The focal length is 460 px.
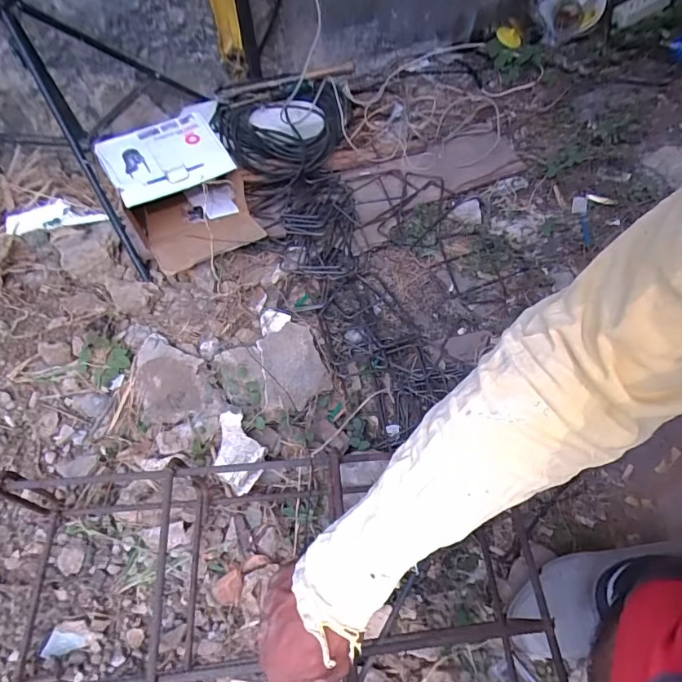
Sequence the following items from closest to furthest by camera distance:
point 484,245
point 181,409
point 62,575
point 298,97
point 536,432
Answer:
point 536,432 < point 62,575 < point 181,409 < point 484,245 < point 298,97

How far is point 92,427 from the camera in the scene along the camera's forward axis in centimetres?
74.7

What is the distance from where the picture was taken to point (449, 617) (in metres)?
0.615

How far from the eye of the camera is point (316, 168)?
1.054m

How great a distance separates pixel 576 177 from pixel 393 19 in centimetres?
68.0

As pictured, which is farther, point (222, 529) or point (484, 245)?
point (484, 245)

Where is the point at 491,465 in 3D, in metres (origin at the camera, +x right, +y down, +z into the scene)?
(0.098, 0.081, 0.300)

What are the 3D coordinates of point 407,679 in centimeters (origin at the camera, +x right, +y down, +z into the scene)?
(8.4, 42.5, 57.9)

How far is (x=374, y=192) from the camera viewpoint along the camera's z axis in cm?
105.2

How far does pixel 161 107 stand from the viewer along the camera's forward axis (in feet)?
3.760

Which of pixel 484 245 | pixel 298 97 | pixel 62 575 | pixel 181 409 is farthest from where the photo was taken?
pixel 298 97

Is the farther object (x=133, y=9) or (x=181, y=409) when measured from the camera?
(x=133, y=9)

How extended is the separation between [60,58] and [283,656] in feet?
3.984

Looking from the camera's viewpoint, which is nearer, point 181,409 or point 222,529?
point 222,529

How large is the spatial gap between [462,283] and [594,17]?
120.1 cm

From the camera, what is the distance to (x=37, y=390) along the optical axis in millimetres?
765

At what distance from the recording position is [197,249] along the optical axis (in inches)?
35.87

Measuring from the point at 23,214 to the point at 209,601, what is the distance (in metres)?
0.875

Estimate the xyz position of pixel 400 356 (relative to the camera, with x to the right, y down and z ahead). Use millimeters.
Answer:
(108, 27, 828)

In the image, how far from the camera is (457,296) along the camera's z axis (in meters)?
0.904

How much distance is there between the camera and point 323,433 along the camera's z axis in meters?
0.733

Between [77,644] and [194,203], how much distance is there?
77.3 cm

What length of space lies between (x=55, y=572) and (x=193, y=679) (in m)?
0.230
